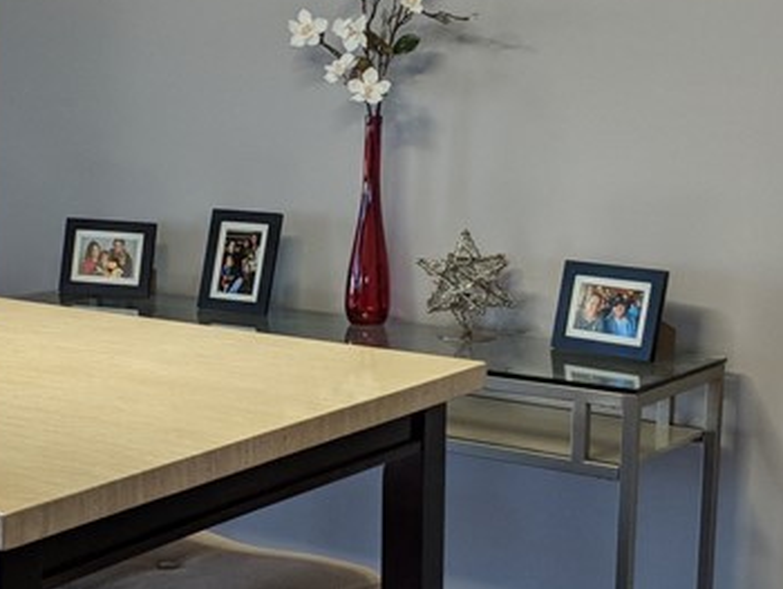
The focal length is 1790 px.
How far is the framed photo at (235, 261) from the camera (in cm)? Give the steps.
Endpoints: (247, 210), (232, 312)
Real size ≈ 21.6 cm
Size in pixels = √((247 − 232)² + (312 − 210)²) = 103 px
Distance = focal length × real size ÷ size in pixels = 1790 × 21.6 ÷ 103 = 375.4 cm
